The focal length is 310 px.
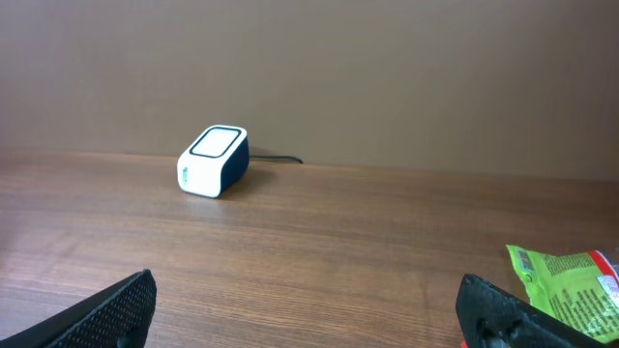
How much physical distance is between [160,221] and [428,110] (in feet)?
1.591

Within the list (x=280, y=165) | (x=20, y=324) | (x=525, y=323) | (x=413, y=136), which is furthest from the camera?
(x=280, y=165)

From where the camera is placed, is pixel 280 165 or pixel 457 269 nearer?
pixel 457 269

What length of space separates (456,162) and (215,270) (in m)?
0.476

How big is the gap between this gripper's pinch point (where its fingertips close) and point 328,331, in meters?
0.231

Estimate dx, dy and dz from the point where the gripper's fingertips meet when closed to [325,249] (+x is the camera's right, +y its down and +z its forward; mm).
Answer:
(24, 64, 306)

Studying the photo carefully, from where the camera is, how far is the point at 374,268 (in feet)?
1.211

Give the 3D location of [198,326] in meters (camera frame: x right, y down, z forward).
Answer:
(-0.104, 0.148, 0.301)

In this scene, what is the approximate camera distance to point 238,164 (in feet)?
1.815

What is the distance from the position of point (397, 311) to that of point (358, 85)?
0.387 meters

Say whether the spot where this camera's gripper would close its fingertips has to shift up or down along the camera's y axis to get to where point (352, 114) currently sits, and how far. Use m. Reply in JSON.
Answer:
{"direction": "up", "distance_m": 0.144}

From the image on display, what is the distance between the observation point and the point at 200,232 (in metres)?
0.437

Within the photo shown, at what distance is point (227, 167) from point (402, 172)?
12.88 inches

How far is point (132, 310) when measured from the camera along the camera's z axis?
8.3 centimetres

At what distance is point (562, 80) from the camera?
50.7 centimetres

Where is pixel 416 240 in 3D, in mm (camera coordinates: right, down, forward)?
(146, 90, 416)

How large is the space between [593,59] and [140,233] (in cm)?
73.2

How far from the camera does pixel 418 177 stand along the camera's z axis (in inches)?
22.94

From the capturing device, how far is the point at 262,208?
1.619 feet

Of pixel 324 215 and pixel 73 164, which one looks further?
pixel 73 164

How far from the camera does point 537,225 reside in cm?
44.2

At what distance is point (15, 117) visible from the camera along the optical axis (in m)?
0.715

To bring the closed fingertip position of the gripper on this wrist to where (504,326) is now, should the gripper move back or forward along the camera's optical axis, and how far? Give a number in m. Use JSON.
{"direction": "back", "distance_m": 0.022}

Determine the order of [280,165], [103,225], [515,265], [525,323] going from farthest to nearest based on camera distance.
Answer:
[280,165], [103,225], [515,265], [525,323]

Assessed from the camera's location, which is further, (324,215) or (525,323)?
(324,215)

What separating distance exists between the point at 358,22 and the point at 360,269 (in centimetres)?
39.1

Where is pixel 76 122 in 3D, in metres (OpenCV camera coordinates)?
(-0.513, -0.113, 0.694)
